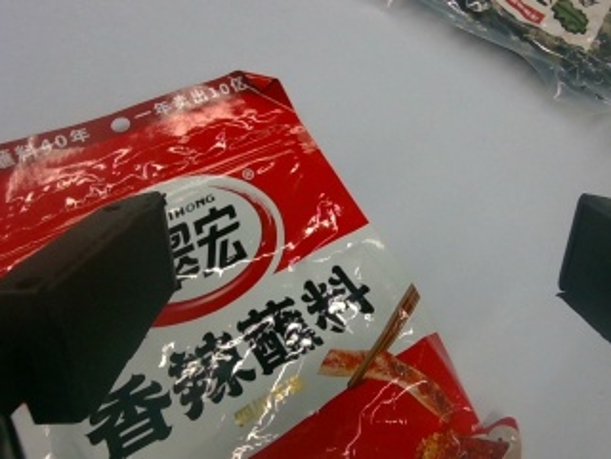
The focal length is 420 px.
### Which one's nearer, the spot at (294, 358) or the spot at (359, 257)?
The spot at (294, 358).

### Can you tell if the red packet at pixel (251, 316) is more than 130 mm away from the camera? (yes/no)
Yes.

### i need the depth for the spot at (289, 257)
183 mm.

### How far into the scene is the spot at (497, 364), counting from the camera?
170 mm.

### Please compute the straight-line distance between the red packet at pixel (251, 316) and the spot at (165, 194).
67 mm.

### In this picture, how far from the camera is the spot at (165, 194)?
187 mm.

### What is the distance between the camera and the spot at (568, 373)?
171 mm.

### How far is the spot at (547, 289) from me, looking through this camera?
188 mm.

